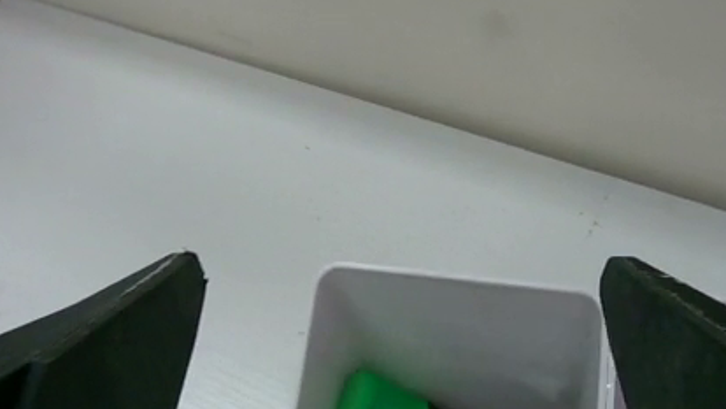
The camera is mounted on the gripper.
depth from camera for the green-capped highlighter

24.4 cm

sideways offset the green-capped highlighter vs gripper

0.8 cm to the left

